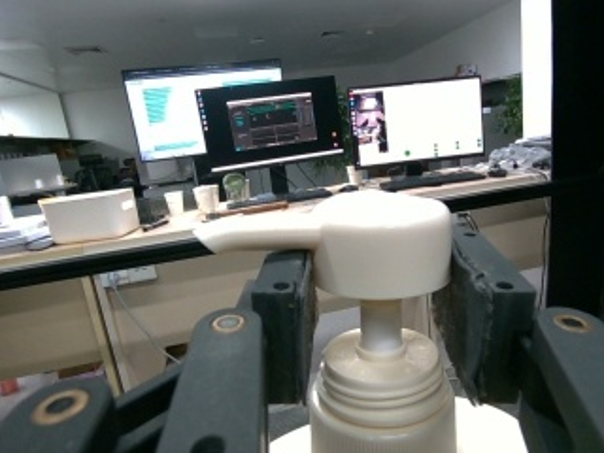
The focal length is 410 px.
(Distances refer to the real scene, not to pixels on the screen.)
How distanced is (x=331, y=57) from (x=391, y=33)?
97.5cm

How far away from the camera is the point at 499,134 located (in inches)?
183.34

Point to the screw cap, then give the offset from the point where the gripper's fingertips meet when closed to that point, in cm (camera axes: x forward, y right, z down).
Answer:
(382, 397), offset (-2.5, -0.3, 2.9)

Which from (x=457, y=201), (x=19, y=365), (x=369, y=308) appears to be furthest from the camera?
(x=19, y=365)

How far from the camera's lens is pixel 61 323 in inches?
56.21

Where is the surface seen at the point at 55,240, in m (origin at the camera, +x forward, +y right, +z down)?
(1.426, -0.806, 0.047)

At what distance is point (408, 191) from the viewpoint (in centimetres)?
149.4

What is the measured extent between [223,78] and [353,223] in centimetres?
391.5

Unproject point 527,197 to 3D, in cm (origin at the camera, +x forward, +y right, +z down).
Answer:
(107.8, 62.6, -8.2)

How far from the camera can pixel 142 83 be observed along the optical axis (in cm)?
367.5

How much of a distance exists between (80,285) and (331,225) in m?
1.522

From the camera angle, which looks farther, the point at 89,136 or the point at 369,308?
the point at 89,136

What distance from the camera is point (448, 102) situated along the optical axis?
5.604 feet

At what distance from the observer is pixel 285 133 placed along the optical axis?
5.835ft

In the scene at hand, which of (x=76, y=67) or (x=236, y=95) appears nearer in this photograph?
(x=236, y=95)

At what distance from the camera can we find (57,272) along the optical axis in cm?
90.7

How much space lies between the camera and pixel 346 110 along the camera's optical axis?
5.874 feet

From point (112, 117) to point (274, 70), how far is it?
3.046 m
